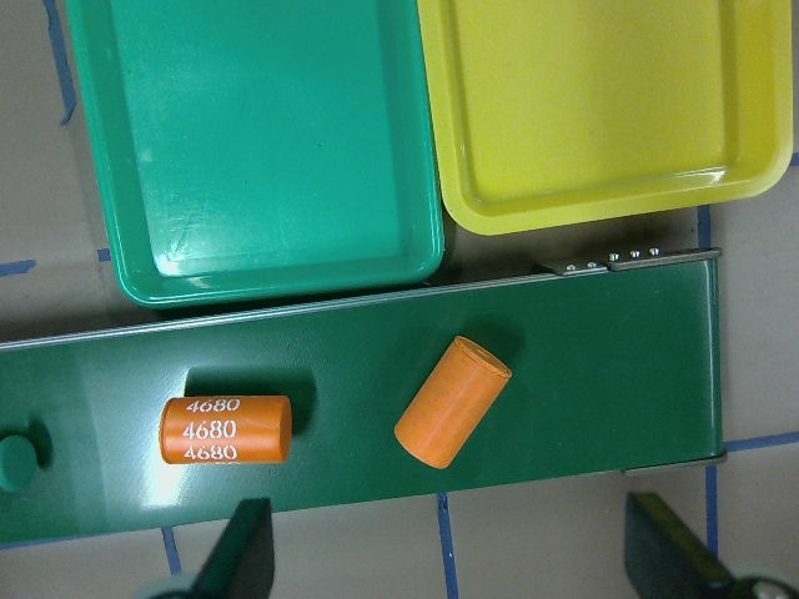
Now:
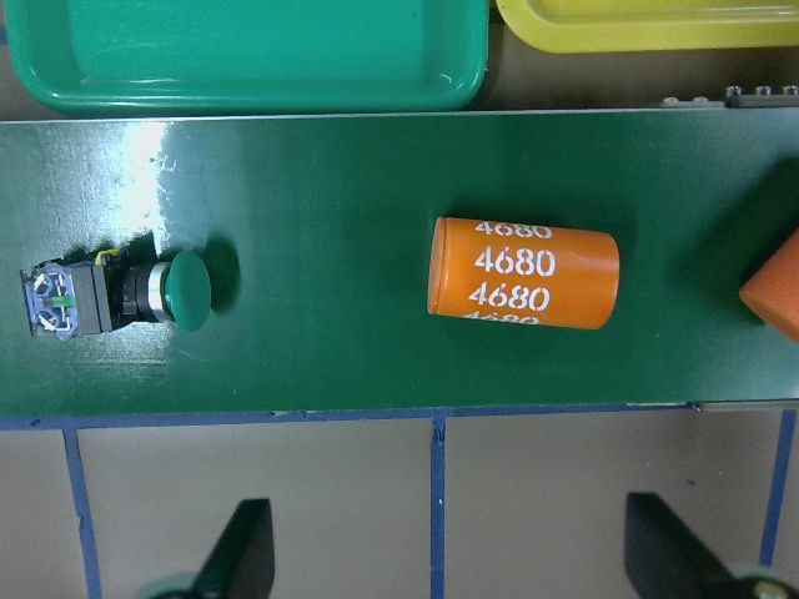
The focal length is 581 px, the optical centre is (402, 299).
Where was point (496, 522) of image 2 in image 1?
[495, 567]
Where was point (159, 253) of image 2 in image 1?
hidden
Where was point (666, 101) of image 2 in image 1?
[567, 269]
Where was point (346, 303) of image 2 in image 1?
[363, 427]
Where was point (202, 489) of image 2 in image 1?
hidden
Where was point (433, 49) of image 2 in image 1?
[407, 233]
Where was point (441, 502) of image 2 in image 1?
[451, 554]
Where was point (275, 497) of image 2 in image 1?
[323, 563]
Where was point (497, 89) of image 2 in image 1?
[455, 256]
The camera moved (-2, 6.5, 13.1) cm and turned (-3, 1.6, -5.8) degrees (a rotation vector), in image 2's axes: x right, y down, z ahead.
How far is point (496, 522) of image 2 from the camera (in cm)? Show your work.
In image 1: (495, 567)
Lens distortion: small
Without the rotation = (495, 567) rotated by (3, -1.6, 5.8) degrees = (451, 537)
Disparity in x = 451 − 496 = -45 px
Pixels from centre = 451 − 402 = 49 px
Depth = (focal length × move right − pixels from centre × move ahead) / disparity = (581 × (-2) − 49 × 13.1) / (-45) = (-1162 − 641.9) / (-45) = -1803.9 / (-45) = 40.1 cm
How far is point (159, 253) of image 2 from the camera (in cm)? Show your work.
In image 1: hidden, so can't triangulate
Estimated depth ≈ 28.7 cm
